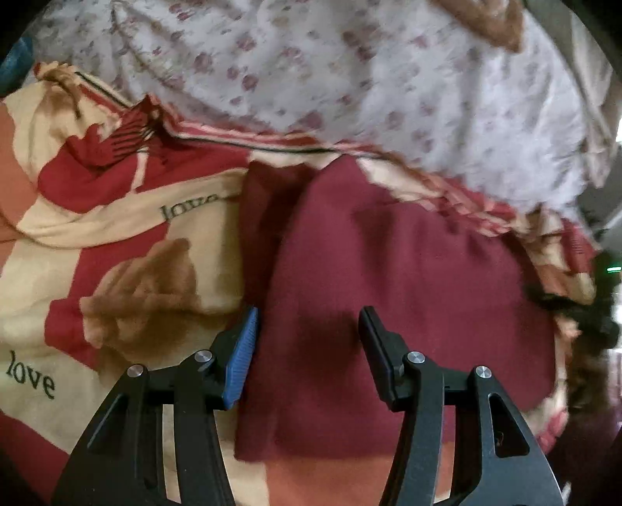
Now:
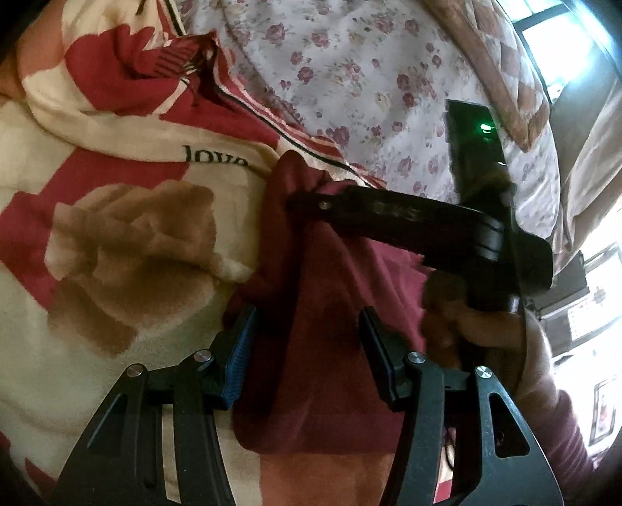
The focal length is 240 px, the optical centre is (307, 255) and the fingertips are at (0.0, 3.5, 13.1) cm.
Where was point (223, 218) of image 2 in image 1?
[202, 259]
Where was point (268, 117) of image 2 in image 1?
[235, 138]
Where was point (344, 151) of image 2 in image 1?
[322, 135]
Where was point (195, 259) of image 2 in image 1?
[180, 307]
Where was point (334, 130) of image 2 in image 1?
[304, 119]
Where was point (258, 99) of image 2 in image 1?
[220, 126]
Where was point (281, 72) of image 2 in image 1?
[226, 92]
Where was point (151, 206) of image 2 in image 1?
[145, 271]
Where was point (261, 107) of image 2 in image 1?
[225, 132]
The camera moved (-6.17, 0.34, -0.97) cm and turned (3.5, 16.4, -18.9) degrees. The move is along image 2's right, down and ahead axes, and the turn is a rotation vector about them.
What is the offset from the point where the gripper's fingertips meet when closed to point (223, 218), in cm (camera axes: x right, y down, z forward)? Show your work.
Match in image 1: (202, 259)
Lens distortion: small
With the camera's turn undone = (202, 259) rotated by (-3.5, -16.4, 18.9) degrees = (110, 222)
Parallax in x = 110 - 223 = -113 px
Pixels from centre = 110 - 307 = -197 px
Depth = (focal length * move right - pixels from centre * move ahead) / parallax = (240 * (-6.17) - (-197) * (-0.97)) / (-113) = (-1480.8 - 191.09) / (-113) = -1671.89 / (-113) = 14.8 cm
Right of the camera: about -5.5 cm
Down from the camera: about -2.4 cm
From the fingertips = (right, down, depth) - fingertips = (-5.5, -2.4, 14.8) - (0.0, 3.5, 13.1) = (-5.5, -5.9, 1.7) cm
Would closing now pinch that exact spot? no
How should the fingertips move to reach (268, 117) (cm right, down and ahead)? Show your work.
Match in image 1: (235, 138)
Lens distortion: large, but it has little effect on this depth
With the camera's turn undone = (235, 138) rotated by (-3.5, -16.4, 18.9) degrees = (202, 114)
Parallax in x = 202 - 268 = -66 px
Pixels from centre = 202 - 307 = -105 px
Depth = (focal length * move right - pixels from centre * move ahead) / parallax = (240 * (-6.17) - (-105) * (-0.97)) / (-66) = (-1480.8 - 101.85) / (-66) = -1582.65 / (-66) = 24.0 cm
Right of the camera: about -4.4 cm
Down from the camera: about -15.7 cm
From the fingertips = (right, down, depth) - fingertips = (-4.4, -15.7, 24.0) - (0.0, 3.5, 13.1) = (-4.4, -19.2, 10.9) cm
Would closing now pinch that exact spot? no
